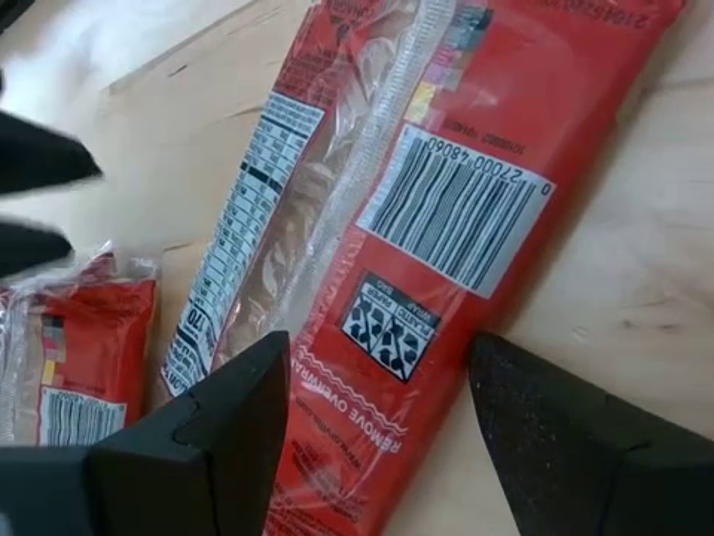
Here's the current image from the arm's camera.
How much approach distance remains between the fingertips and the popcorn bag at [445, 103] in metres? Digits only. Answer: 0.024
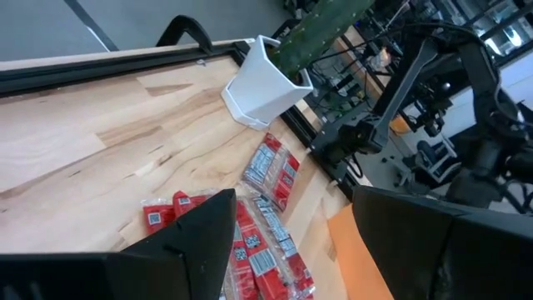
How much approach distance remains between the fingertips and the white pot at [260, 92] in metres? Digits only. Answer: 0.432
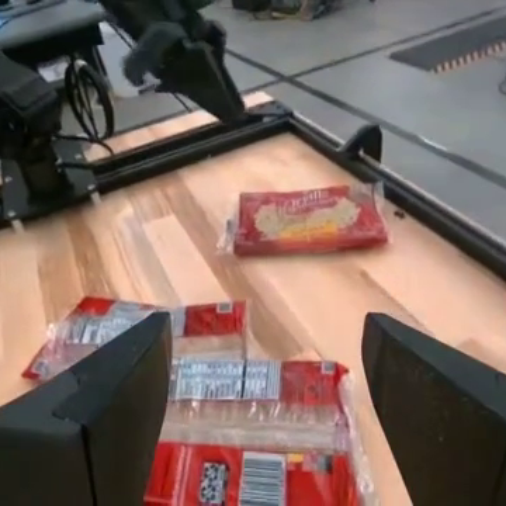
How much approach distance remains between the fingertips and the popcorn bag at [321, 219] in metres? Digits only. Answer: 0.398
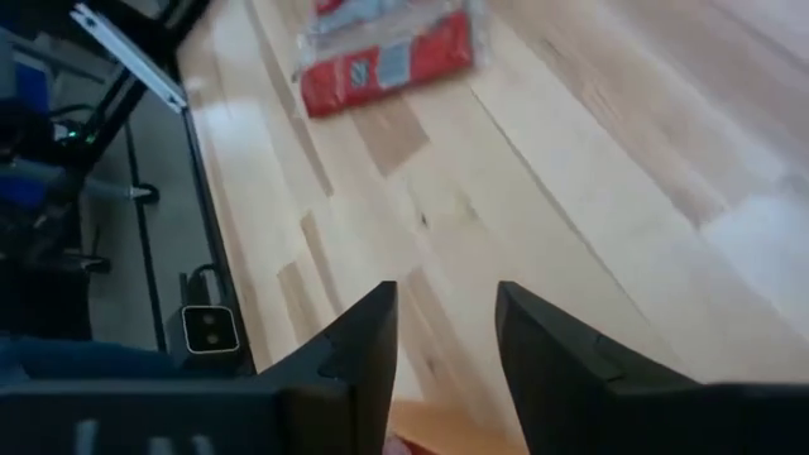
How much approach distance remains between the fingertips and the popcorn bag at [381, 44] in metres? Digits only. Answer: 0.272
